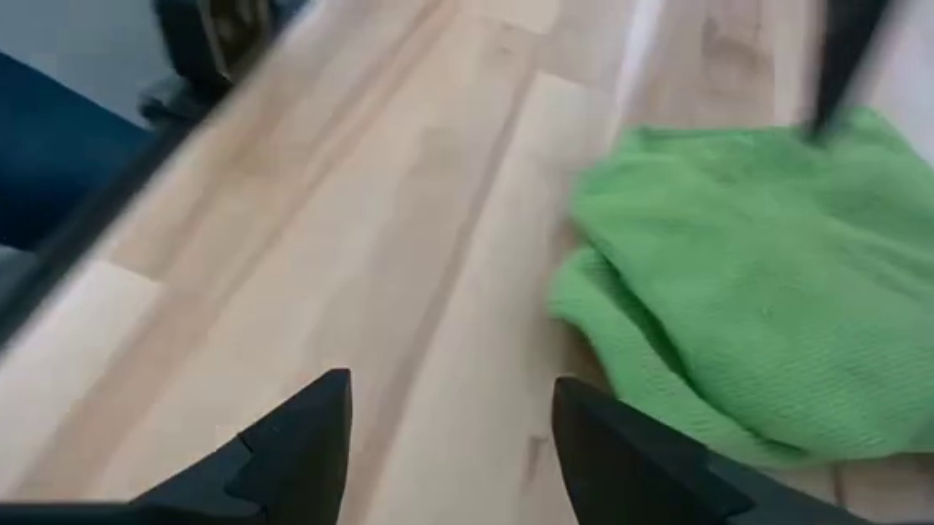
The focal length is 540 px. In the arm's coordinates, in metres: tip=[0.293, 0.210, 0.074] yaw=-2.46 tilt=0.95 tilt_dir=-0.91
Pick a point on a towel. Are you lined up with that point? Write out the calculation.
Towel: at (770, 284)
Where the gripper would land if lowered vertically: (428, 494)
Error right in the picture ≈ 0.131 m
Error up in the picture ≈ 0.074 m
Picture right, in the arm's axes = (cos(yaw), sin(yaw)) = (cos(-2.46), sin(-2.46)) = (-0.777, -0.630)
Picture up, in the arm's axes = (-sin(yaw), cos(yaw)) = (0.630, -0.777)
Move = error right × picture right + error up × picture up = 0.131 × (-0.777, -0.630) + 0.074 × (0.630, -0.777) = (-0.055, -0.140) m
New position = tip + move = (0.293, 0.210) + (-0.055, -0.140) = (0.238, 0.070) m
Length of the move = √((-0.055)² + (-0.140)²) = 0.150 m
Lined up (within 0.02 m)? 0.150 ≥ 0.02, so no
